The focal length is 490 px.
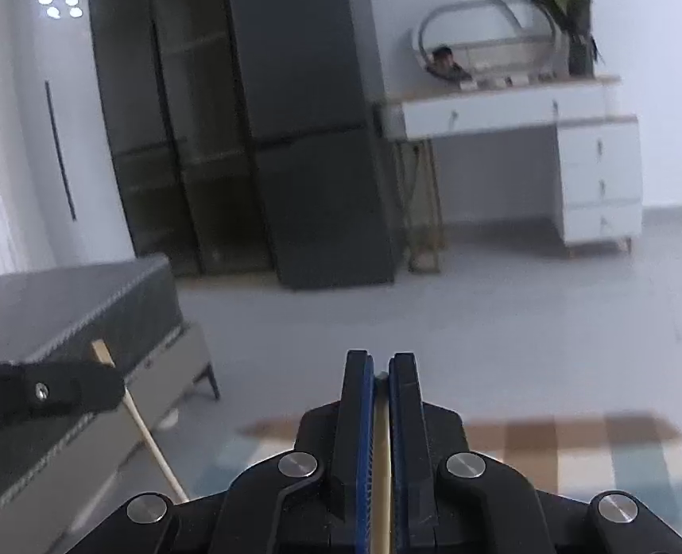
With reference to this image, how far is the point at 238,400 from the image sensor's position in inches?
53.78

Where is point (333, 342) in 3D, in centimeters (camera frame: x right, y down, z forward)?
(-2.6, 21.7, 161.7)

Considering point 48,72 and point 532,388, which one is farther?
point 48,72

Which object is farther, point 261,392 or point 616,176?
point 616,176

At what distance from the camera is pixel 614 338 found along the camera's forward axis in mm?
1276

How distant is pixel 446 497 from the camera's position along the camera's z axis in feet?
0.24

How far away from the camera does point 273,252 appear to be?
2.06m

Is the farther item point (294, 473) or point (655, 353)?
point (655, 353)

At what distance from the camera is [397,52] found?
208.9 cm

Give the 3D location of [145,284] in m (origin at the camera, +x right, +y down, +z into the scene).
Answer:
(-0.486, 0.025, 1.145)

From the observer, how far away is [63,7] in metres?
1.96

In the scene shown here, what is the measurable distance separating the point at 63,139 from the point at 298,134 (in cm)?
140.4

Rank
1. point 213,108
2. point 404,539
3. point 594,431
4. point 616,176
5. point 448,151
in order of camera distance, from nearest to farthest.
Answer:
point 404,539 → point 594,431 → point 616,176 → point 213,108 → point 448,151

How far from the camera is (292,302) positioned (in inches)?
77.99

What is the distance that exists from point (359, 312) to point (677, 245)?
1.40 meters

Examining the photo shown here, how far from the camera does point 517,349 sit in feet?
4.45

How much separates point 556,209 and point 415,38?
38.69 inches

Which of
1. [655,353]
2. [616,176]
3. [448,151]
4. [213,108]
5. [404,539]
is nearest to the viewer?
[404,539]

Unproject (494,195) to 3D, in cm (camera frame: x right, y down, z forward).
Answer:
(74.1, -38.7, 225.6)

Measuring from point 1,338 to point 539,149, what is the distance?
220.2cm

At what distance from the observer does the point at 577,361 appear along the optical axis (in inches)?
48.21

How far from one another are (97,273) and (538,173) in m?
1.92

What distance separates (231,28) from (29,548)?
73.44 inches
